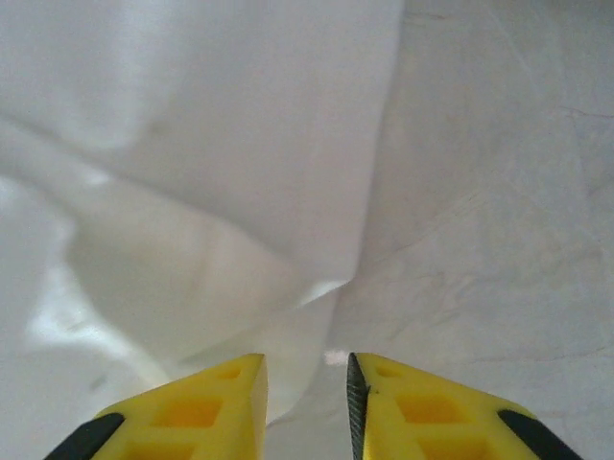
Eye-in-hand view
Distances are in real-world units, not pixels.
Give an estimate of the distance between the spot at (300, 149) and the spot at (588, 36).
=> 0.090m.
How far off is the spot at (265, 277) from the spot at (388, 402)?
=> 0.058m.
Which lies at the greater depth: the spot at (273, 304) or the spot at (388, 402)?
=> The spot at (273, 304).
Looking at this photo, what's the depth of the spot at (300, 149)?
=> 0.107m.
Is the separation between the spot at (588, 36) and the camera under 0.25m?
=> Yes.
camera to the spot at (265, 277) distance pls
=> 0.115m.
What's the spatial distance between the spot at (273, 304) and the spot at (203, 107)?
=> 0.061m.
